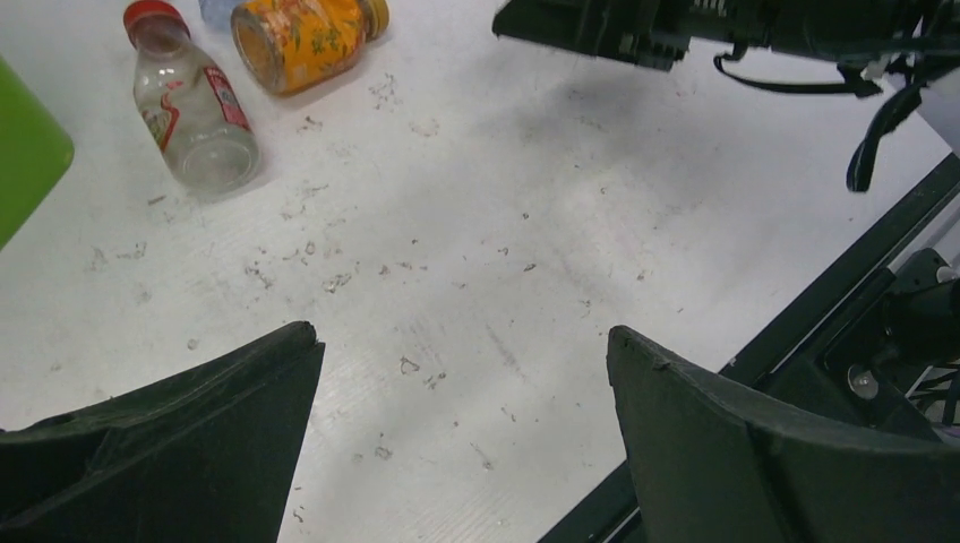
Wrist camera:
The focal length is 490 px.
Operator: Find the left/right offset of the bottle at [185, 96] relative to the tips of the gripper.
(A) right: 18.9cm
(B) left: 18.9cm
Robot: B
Operator: how far do I still have to push forward to be even with the bottle at [185, 96]
(A) 20.9cm
(B) 29.5cm
Robot: A
